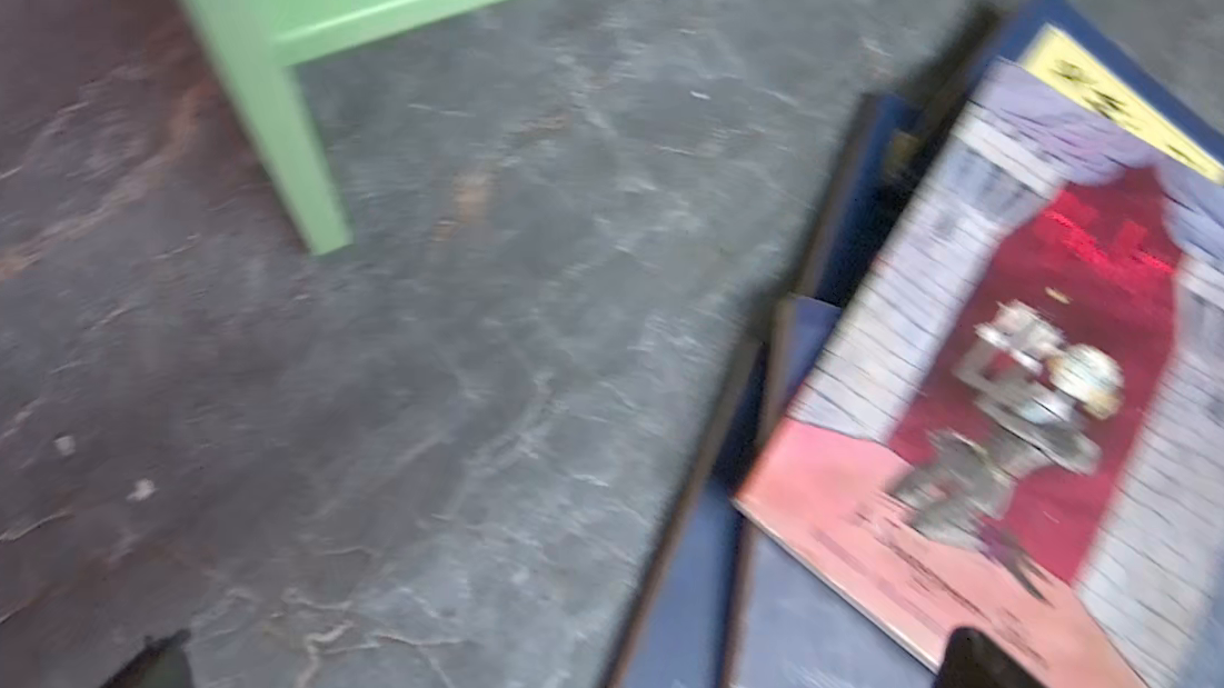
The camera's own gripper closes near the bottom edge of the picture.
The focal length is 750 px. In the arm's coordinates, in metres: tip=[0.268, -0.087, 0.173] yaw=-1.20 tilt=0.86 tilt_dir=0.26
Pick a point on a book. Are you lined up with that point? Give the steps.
Book: pixel (1170, 644)
Spot straight below the gripper: (504, 611)
Offset right in the image ~ 0.198 m
Offset up in the image ~ -0.008 m
Image right, in the arm's axes = (cos(yaw), sin(yaw)) = (cos(-1.20), sin(-1.20)) = (0.362, -0.932)
Image up, in the arm's axes = (-sin(yaw), cos(yaw)) = (0.932, 0.362)
Move = offset right * image right + offset up * image up = 0.198 * (0.362, -0.932) + (-0.008) * (0.932, 0.362) = (0.064, -0.187) m
Goal = tip + move = (0.268, -0.087) + (0.064, -0.187) = (0.332, -0.274) m
Length of the move = sqrt(0.064**2 + (-0.187)**2) = 0.198 m
Lined up (within 0.02 m)? 0.198 >= 0.02, so no
